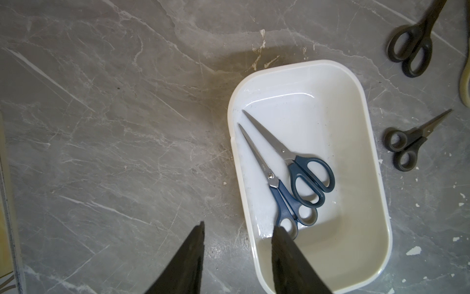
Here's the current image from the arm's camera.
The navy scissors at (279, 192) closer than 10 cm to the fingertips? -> No.
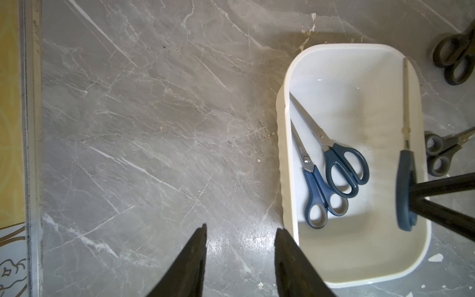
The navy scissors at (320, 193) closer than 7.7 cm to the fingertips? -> No.
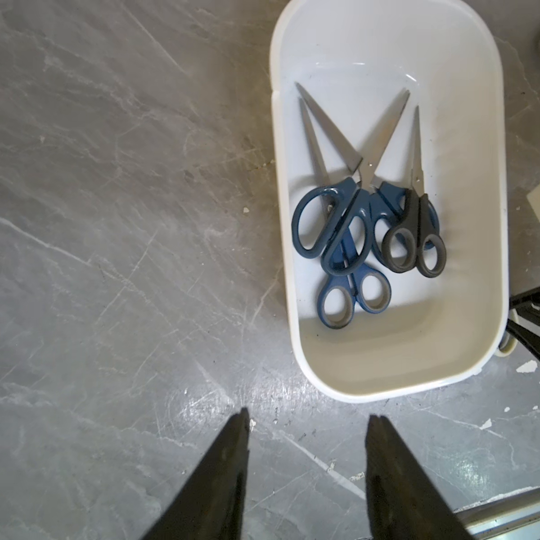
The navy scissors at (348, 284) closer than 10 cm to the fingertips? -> No.
